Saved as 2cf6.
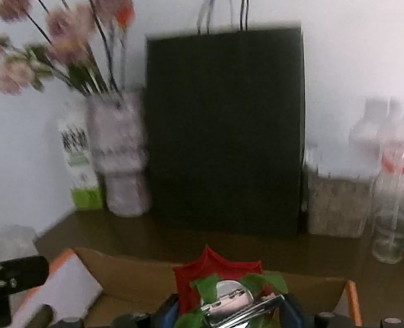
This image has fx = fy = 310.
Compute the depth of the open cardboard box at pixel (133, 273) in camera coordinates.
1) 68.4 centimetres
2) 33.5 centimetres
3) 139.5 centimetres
2
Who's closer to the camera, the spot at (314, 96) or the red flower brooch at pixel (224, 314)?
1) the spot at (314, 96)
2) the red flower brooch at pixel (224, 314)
2
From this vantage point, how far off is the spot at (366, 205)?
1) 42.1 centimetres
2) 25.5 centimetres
1
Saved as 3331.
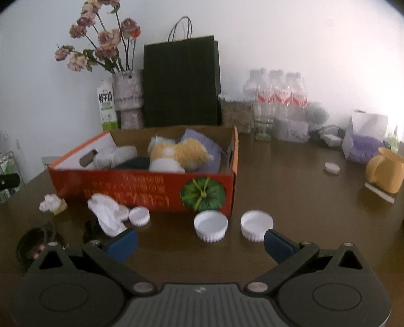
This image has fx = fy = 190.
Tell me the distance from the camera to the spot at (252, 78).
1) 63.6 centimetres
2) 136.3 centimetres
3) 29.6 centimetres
1
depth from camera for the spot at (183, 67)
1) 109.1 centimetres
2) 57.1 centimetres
2
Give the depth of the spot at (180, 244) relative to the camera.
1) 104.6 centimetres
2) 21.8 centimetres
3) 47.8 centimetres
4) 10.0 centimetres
2
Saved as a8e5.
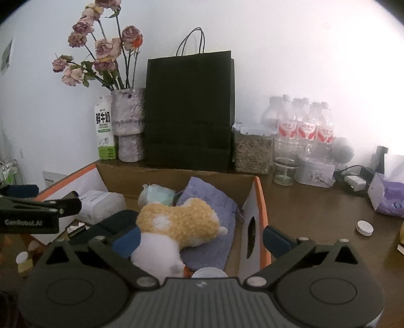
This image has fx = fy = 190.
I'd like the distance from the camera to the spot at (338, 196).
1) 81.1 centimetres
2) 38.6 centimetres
2
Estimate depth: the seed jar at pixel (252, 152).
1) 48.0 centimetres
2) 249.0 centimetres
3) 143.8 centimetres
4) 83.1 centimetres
1
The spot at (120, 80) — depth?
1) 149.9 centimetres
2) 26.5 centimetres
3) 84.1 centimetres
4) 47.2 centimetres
4
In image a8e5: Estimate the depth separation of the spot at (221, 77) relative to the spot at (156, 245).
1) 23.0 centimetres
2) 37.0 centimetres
1
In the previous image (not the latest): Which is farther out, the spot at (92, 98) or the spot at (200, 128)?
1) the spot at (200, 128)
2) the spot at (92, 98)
2
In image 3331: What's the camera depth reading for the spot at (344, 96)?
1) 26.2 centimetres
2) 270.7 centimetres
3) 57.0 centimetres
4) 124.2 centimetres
3
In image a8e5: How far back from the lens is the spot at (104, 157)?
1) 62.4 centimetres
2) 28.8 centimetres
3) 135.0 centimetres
1
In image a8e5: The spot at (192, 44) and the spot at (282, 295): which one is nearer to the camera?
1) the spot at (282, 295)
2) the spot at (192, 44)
1
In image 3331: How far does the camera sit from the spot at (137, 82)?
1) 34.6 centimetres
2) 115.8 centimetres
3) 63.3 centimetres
3
